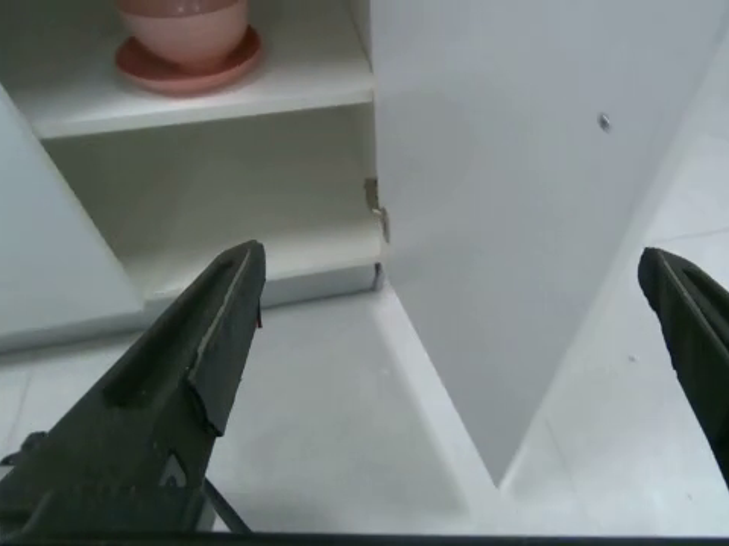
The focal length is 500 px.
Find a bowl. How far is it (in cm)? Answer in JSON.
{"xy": [189, 31], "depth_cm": 53.0}
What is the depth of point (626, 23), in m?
0.217
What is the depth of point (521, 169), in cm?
33.6
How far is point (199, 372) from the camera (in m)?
0.086
